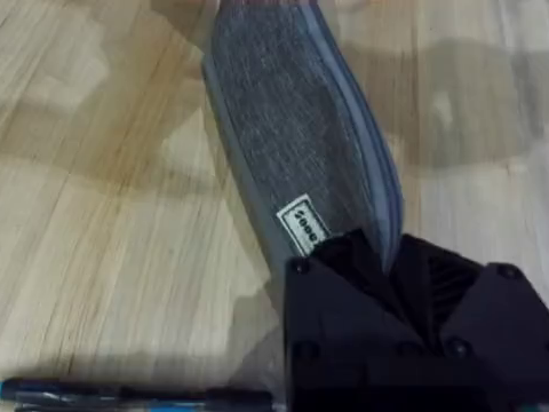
The black pen @ x=130, y=394 sits 20.1 cm from the camera.
In this image, the depth of pixel x=162, y=279 is roughly 23.5 cm.
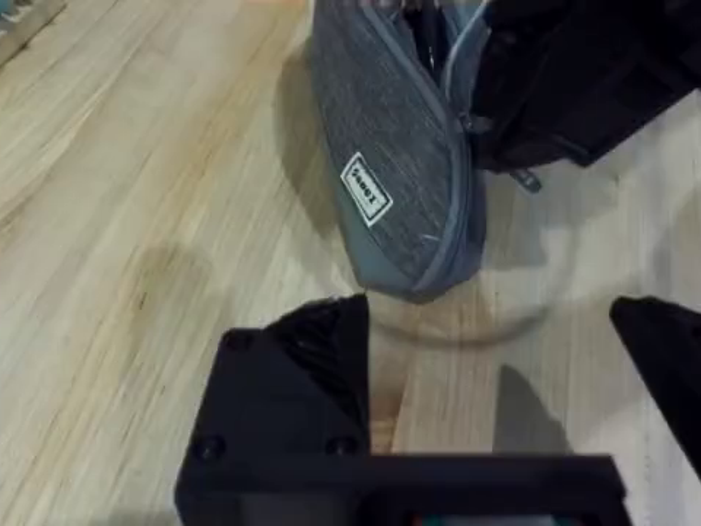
The bag @ x=397, y=192 sits 27.4 cm from the camera.
In this image, the depth of pixel x=202, y=164 is roughly 33.1 cm.
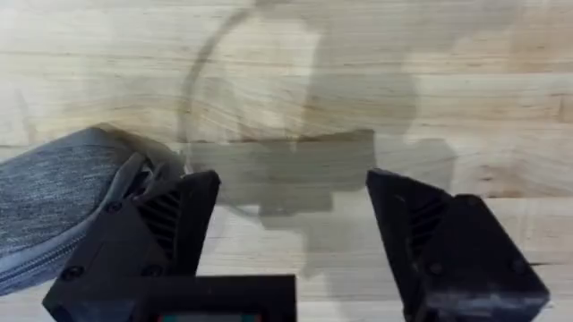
The bag @ x=54, y=197 sits 18.4 cm from the camera.
In this image, the depth of pixel x=159, y=46 is roughly 21.8 cm.
